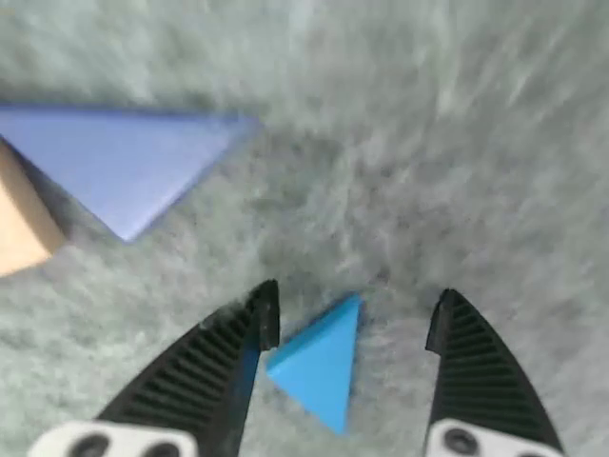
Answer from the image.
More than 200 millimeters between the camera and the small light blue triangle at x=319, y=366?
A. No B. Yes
A. No
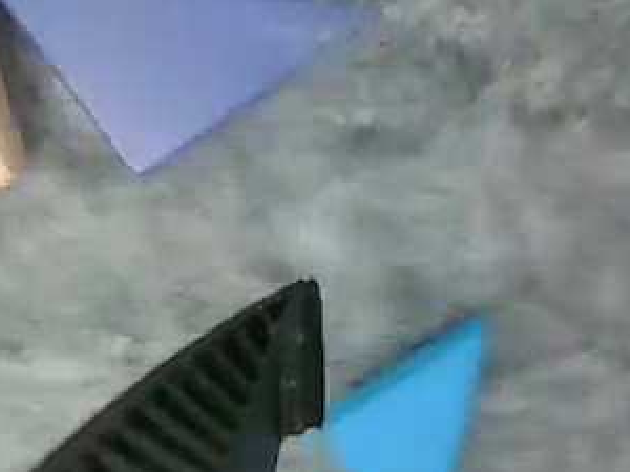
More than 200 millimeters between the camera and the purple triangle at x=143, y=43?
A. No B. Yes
A. No
